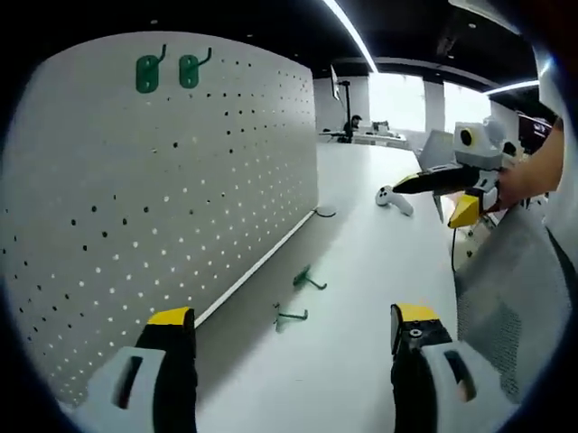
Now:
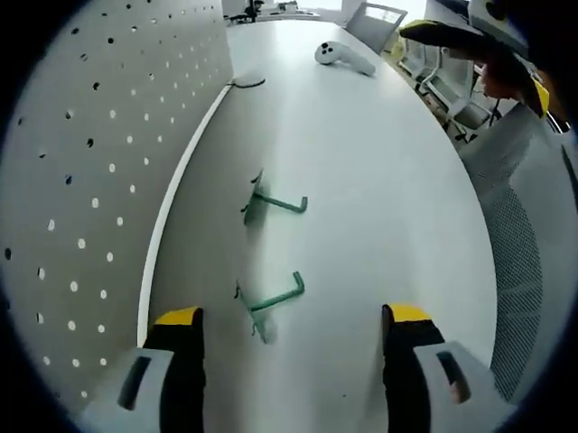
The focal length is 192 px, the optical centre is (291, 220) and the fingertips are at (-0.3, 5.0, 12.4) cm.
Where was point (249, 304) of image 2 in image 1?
[279, 311]
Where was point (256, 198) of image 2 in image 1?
[303, 277]
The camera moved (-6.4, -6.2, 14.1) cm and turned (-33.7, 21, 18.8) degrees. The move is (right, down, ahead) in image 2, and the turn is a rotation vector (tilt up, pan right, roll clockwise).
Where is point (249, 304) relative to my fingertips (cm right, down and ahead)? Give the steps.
Same point in image 1: (279, 311)
Lens distortion: too large to triangulate
Depth by eye ~ 11.9 cm
Right of the camera ~ -2.8 cm
Down from the camera ~ 5.7 cm
From the fingertips = (right, down, depth) - fingertips = (-2.8, 5.7, 11.9) - (-0.3, 5.0, 12.4) = (-2.5, 0.7, -0.5) cm
Between the fingers? maybe
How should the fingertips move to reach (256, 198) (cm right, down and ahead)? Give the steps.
Same point in image 1: (303, 277)
Lens distortion: too large to triangulate
Depth by eye ~ 14.9 cm
Right of the camera = (x - centre x) * depth / focal length = (256 - 291) * 14.9 / 192 = -2.7 cm
Down from the camera = (y - centre y) * depth / focal length = (198 - 220) * 14.9 / 192 = -1.7 cm
From the fingertips = (right, down, depth) - fingertips = (-2.7, -1.7, 14.9) - (-0.3, 5.0, 12.4) = (-2.4, -6.7, 2.5) cm
Between the fingers? no
